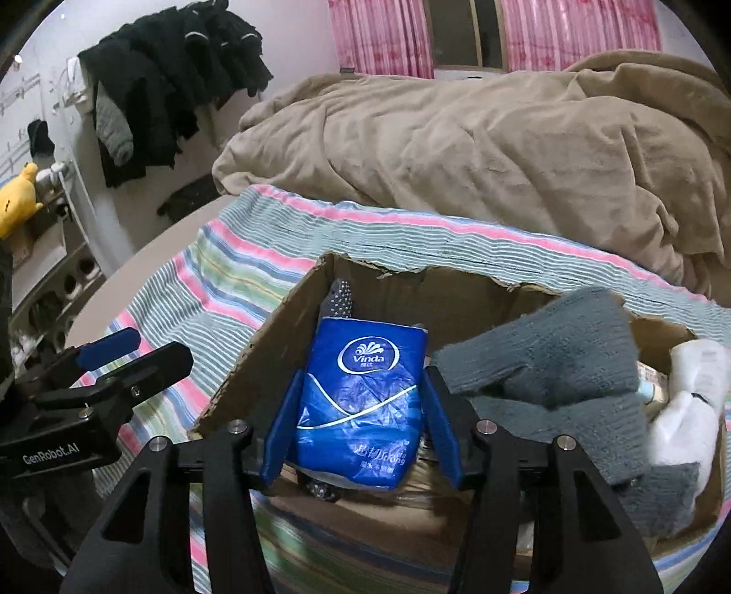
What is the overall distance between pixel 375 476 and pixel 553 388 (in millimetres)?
74

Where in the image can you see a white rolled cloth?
(685, 402)

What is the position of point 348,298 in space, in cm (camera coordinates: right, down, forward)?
(-0.8, -0.1, 16.5)

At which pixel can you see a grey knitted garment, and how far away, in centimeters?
[548,366], 9.2 centimeters

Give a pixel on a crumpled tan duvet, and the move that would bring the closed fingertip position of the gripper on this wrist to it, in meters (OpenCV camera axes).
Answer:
(480,136), offset (0.142, -0.232, 0.146)

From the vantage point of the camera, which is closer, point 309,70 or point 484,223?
point 484,223

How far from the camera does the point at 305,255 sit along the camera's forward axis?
29.4cm

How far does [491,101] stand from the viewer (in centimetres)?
32.0

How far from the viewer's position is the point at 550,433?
3.03 inches

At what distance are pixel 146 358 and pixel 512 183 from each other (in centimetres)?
34.4

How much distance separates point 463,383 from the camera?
0.12 meters

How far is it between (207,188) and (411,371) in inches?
60.93

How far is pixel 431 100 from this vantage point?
42.6 cm

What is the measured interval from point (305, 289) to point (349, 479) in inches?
3.91

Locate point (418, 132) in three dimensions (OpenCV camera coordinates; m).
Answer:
(0.079, -0.232, 0.336)

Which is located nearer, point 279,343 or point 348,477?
point 348,477

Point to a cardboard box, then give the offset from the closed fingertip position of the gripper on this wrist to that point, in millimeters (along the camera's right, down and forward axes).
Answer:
(273, 337), offset (-44, -18, 4)

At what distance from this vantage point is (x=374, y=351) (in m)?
0.12

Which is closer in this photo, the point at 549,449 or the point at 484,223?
the point at 549,449

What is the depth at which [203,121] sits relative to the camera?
1.14 metres

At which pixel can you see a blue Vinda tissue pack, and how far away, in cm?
[361, 402], 10.3 cm

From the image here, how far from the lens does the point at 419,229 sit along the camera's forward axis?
27.6 centimetres
